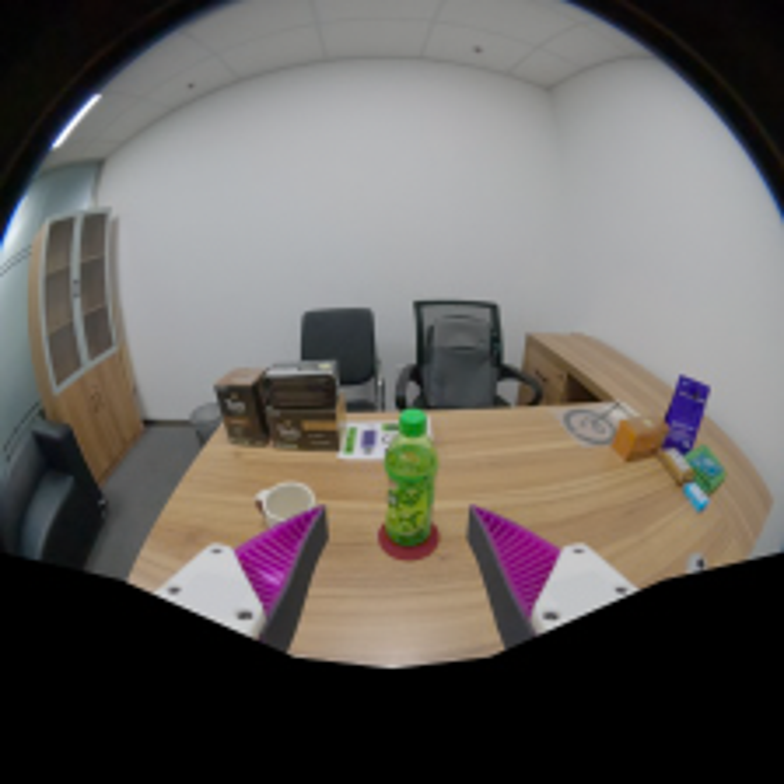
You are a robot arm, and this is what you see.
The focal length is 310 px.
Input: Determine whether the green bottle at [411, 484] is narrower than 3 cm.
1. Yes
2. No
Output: 2
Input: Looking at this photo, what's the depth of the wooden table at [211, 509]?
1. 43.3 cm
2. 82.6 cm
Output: 1
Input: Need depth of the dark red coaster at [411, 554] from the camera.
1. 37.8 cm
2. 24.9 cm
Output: 1
